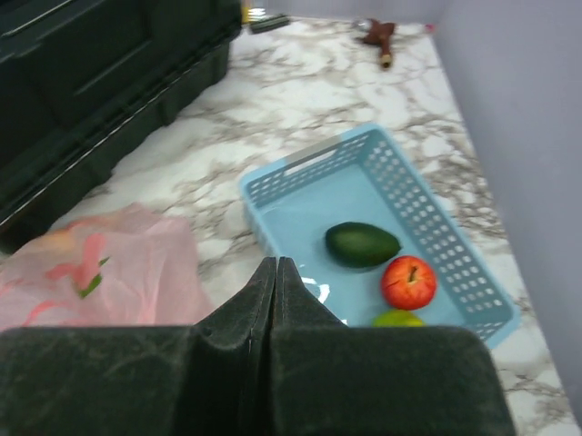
From the camera's view, if a tape measure were pulled out from the dark green fruit at column 362, row 244 to reach the gripper, which way would it extend, left or right?
Answer: Left.
Measuring x from the photo's centre, increasing to the right, is the red apple's horizontal error negative or positive?
Answer: Positive.
If the red apple were slid right in the camera's view with the gripper held still, would the two get closer?
Answer: No.
